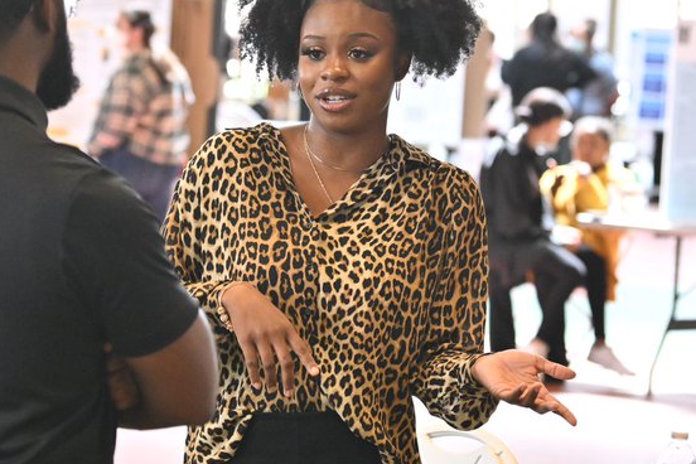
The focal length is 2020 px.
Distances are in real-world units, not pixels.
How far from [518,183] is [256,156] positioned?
23.6 ft

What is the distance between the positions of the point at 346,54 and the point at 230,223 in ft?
0.95

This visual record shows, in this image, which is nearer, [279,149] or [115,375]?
[115,375]

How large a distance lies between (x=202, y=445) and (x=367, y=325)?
275 millimetres

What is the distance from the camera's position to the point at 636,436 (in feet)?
28.0

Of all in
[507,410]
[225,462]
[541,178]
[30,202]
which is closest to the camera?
[30,202]

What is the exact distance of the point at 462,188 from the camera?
287 cm

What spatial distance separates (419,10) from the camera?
2.90 m

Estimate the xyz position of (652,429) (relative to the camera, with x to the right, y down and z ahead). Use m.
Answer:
(1.33, 0.86, 8.79)

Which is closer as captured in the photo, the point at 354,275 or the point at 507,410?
the point at 354,275

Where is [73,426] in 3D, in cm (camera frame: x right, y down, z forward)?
(-28, 20, 205)

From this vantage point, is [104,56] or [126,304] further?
[104,56]

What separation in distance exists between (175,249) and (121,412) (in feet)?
2.31

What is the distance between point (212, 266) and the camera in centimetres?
278

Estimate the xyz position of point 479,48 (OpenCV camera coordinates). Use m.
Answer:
(0.79, -1.09, 12.10)

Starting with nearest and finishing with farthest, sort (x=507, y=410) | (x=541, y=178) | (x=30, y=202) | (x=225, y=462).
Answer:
(x=30, y=202)
(x=225, y=462)
(x=507, y=410)
(x=541, y=178)

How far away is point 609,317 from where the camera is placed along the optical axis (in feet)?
42.6

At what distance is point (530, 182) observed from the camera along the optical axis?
32.7 feet

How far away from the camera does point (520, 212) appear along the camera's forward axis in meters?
10.1

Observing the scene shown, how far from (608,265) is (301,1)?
7.83m

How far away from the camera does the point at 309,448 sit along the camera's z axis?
2681mm

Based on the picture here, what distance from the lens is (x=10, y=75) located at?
6.87 ft

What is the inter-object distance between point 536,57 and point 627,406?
4.07 meters
